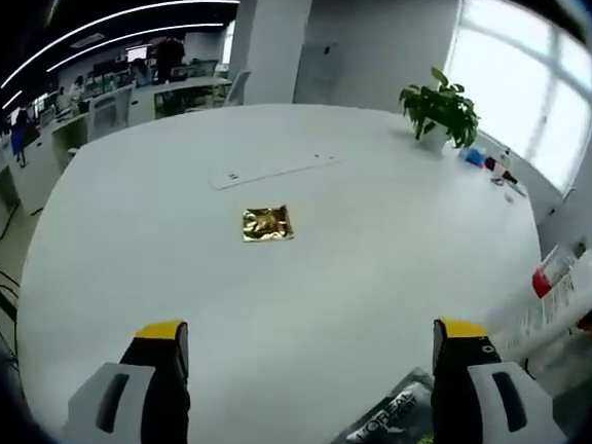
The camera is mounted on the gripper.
Input: Measure pixel x=491, y=258 to the white table seen at x=317, y=275, straight line.
Output: Close to 359 mm.
Input: distance from camera to the gold sachet seen at x=268, y=224?
Output: Roughly 294 mm from the viewpoint.
Input: The paper strip seen at x=275, y=171 — depth?
Output: 407 mm, roughly.
Input: What distance is the white table seen at x=317, y=275 from the camera at?
Output: The depth is 240 mm.
